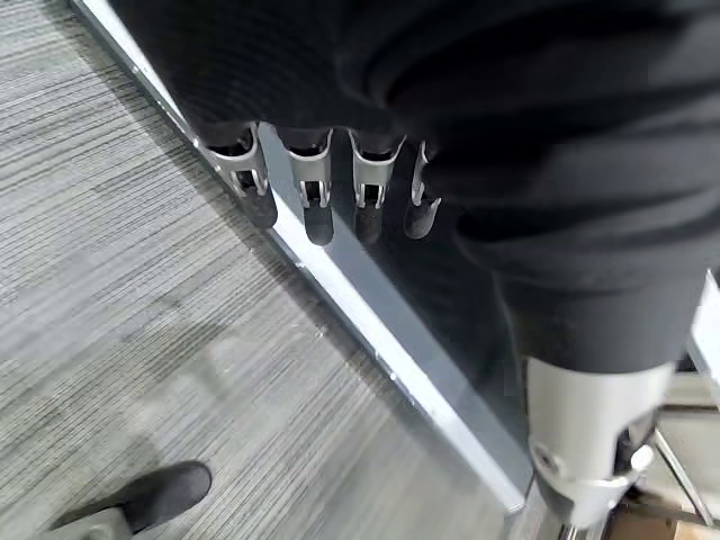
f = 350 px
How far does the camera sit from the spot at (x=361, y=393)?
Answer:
~0.626 m
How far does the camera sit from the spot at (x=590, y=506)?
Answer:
~0.076 m
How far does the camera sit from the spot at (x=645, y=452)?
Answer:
~0.070 m
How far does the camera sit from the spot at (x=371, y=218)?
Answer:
~0.170 m
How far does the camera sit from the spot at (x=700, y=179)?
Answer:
~0.046 m
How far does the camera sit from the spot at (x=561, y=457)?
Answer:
~0.074 m
